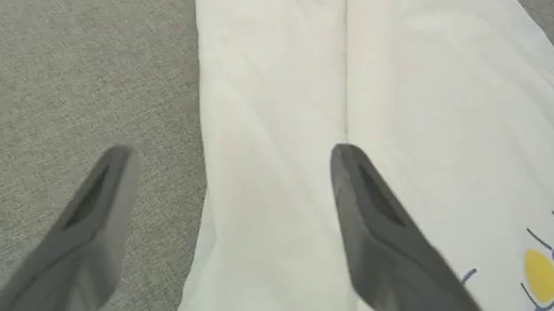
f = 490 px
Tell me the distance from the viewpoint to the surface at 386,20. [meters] About 0.293m.
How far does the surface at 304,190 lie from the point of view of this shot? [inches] The surface at 304,190 sits about 9.1in away.
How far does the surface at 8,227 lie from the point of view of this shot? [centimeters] The surface at 8,227 sits about 19.7cm away.
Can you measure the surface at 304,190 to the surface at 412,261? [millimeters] It comes to 152mm.
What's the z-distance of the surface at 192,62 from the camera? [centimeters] The depth is 26.5cm.
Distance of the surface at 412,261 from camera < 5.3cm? nope
